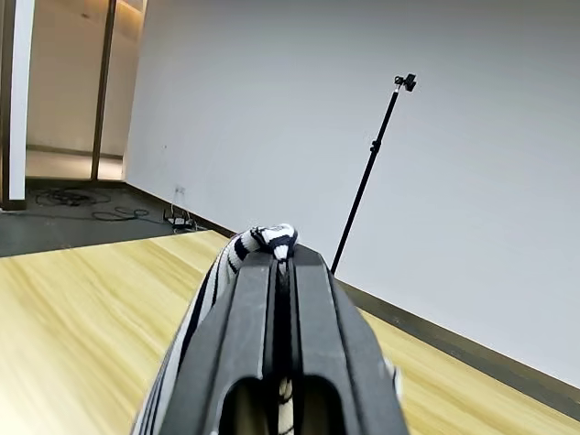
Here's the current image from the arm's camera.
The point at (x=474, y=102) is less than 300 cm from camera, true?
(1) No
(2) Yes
2
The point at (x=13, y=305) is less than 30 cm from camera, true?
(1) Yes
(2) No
2
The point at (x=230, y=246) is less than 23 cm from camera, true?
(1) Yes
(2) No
1
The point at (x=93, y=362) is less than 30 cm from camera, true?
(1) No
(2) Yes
1
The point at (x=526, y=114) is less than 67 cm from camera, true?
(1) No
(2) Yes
1
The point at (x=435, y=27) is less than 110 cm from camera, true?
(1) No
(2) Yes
1
